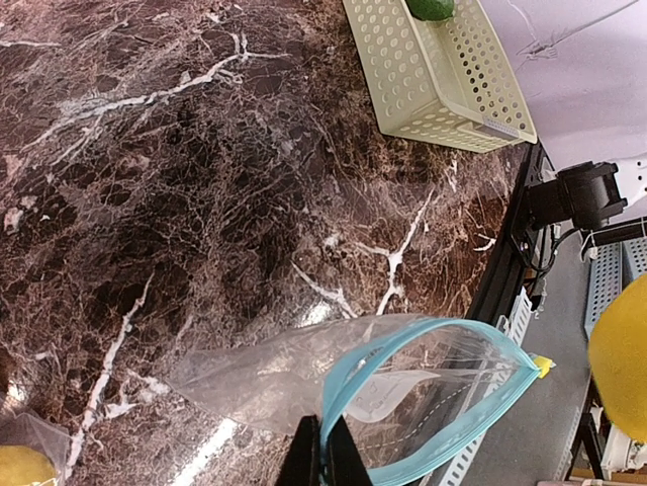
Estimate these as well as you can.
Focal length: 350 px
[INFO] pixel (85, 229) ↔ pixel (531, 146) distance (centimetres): 66.8
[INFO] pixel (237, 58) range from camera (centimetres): 25.1
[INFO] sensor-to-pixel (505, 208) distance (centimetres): 42.7
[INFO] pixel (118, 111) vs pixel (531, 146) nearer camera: pixel (118, 111)
